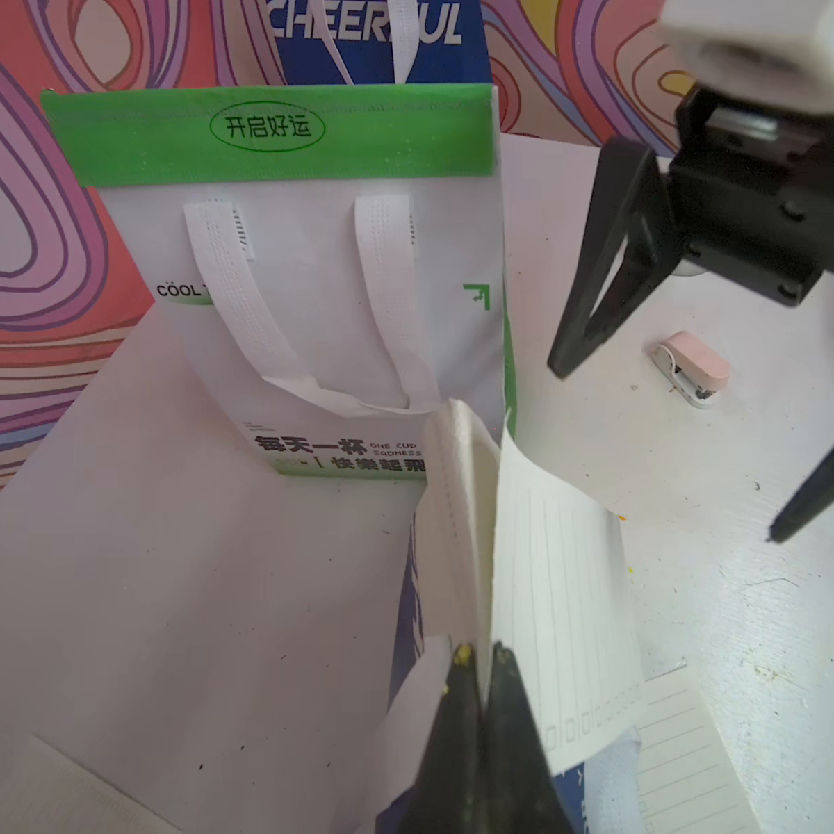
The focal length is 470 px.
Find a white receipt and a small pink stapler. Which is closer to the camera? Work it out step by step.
White receipt: pixel (689, 786), depth ≈ 28.9 cm
Small pink stapler: pixel (684, 357), depth ≈ 39.7 cm
Compare the depths: 28.9 < 39.7
Closer: white receipt
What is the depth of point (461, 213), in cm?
21.1
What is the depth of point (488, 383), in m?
0.28
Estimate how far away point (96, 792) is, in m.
0.31
